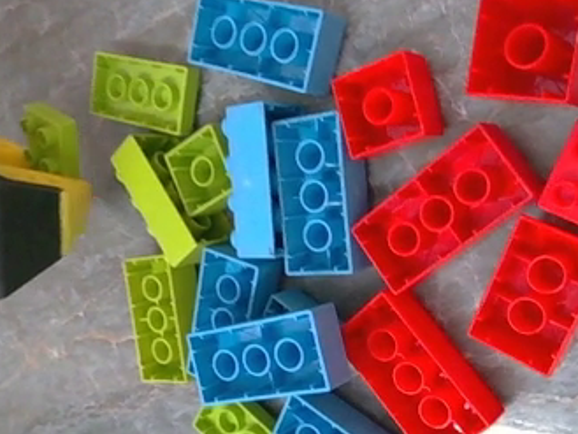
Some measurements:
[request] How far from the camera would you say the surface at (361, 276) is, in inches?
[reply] 11.6 in
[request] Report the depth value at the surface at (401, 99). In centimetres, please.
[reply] 26.0 cm
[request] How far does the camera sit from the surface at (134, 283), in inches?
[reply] 13.6 in
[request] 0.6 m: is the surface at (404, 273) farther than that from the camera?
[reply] no
